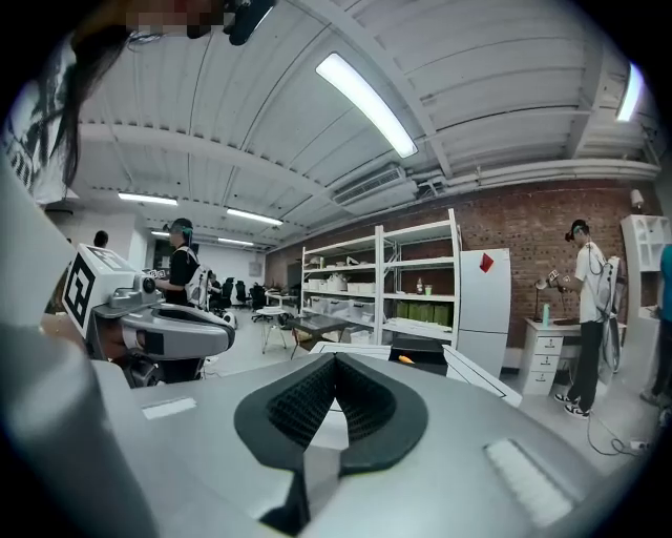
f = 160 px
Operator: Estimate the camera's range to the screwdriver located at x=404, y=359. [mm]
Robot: 651
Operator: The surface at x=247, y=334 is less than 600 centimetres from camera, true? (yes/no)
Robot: yes
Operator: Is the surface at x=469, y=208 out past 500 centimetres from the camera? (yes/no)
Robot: no
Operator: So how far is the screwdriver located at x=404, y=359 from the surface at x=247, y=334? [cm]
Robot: 345.8
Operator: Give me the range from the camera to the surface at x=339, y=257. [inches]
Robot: 152.1
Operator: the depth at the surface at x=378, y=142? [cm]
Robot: 171.9
